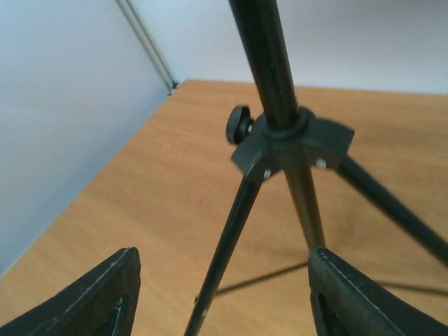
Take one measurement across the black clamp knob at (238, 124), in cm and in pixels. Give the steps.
Physical size ≈ 2.6 cm
Edges: (233, 143), (245, 106)
Size in the image = √((245 - 233)² + (143 - 106)²) = 39 px
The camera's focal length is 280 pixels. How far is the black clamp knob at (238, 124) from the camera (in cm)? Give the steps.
Depth = focal length · physical size / size in the image = 280 · 2.6 / 39 = 18.7 cm
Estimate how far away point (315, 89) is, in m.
0.560
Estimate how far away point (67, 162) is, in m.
0.654
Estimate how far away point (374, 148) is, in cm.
42.4
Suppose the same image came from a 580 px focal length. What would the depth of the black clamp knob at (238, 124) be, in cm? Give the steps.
Depth = focal length · physical size / size in the image = 580 · 2.6 / 39 = 38.7 cm
